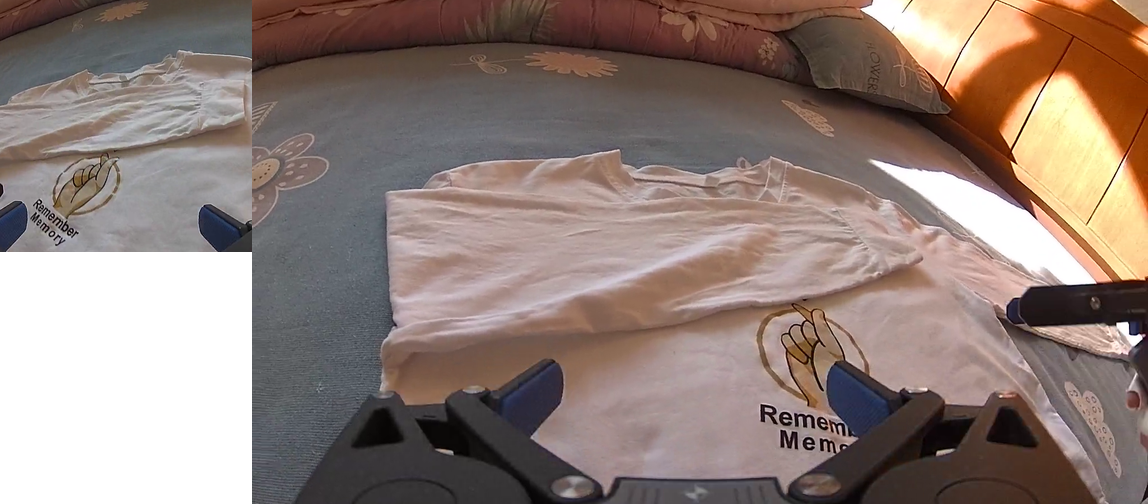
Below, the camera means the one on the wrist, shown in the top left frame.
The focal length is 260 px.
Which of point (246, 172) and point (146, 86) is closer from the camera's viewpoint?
point (246, 172)

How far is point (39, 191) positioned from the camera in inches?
11.43

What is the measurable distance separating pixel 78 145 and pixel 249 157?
202 millimetres

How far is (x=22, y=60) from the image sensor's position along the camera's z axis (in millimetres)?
660

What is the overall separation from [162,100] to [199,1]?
0.393 meters

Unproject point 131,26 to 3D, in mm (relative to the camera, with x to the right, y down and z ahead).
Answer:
(13, -226, 582)

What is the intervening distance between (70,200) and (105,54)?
1.063 ft

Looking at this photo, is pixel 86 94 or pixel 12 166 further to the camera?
pixel 86 94

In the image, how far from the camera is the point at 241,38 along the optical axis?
0.397m

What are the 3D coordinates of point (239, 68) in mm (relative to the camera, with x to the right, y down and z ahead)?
(153, -79, 336)

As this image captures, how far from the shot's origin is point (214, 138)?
0.868 feet

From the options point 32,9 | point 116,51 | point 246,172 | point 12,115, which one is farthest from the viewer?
point 32,9

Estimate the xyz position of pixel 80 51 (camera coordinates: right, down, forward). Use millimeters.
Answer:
(-97, -161, 561)

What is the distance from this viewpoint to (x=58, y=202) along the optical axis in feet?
0.882

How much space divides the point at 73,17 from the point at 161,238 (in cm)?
79.6

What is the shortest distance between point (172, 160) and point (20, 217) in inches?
6.93

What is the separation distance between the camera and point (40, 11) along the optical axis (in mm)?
878

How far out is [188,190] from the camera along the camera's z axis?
0.230 meters

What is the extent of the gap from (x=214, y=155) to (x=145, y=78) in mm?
183

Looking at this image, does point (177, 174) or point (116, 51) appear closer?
point (177, 174)

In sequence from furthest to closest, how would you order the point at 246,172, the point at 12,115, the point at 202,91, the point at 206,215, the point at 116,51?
the point at 116,51 → the point at 12,115 → the point at 202,91 → the point at 246,172 → the point at 206,215

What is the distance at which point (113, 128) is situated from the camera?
0.335 m

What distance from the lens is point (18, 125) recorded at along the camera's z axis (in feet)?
1.357
